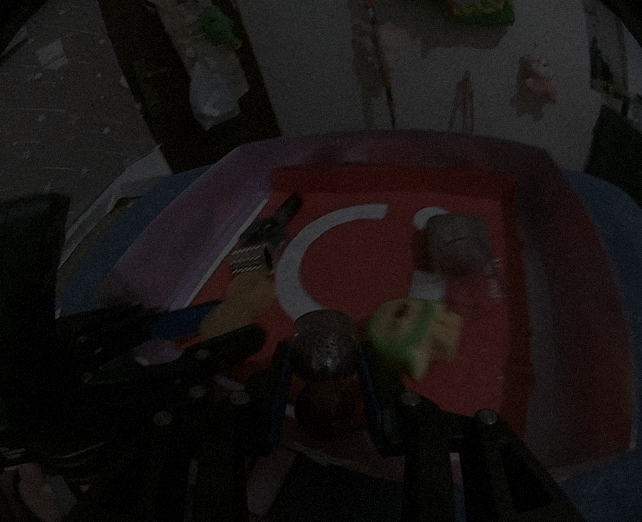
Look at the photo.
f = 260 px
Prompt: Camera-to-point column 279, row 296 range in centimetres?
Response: 19

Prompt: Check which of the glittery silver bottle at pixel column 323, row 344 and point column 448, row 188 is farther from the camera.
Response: point column 448, row 188

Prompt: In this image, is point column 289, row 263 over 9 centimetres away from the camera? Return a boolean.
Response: True

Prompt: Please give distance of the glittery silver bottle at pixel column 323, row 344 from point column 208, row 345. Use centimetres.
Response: 6

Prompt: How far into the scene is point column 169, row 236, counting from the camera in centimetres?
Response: 22

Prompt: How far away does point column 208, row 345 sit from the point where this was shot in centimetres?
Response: 12

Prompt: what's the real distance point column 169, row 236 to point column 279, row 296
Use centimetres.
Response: 12

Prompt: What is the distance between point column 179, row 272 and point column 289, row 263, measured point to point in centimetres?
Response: 11

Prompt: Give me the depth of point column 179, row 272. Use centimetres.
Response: 23

